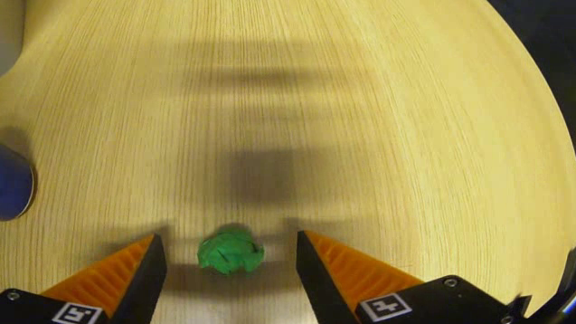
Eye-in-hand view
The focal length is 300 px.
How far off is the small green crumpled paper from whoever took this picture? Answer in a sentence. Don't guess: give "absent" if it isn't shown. The photo places the small green crumpled paper at a depth of 14.0 cm.
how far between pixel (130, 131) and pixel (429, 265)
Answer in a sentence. As the crow flies, pixel (130, 131) to pixel (429, 265) is 22.0 cm.
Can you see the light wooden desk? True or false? True
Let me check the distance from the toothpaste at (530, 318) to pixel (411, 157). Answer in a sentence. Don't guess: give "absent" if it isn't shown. absent
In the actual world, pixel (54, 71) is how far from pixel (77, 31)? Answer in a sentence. A straight line from pixel (54, 71) to pixel (77, 31) would be 4.9 cm long.
